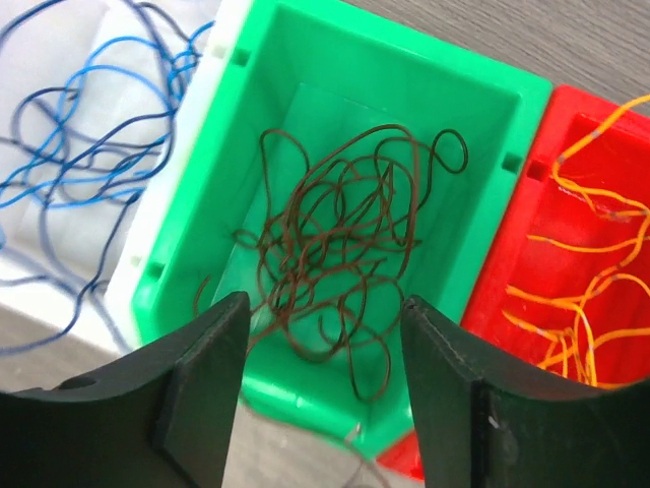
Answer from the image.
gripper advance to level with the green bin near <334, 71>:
11.7 centimetres
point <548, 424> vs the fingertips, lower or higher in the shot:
lower
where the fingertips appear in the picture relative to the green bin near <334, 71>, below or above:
below
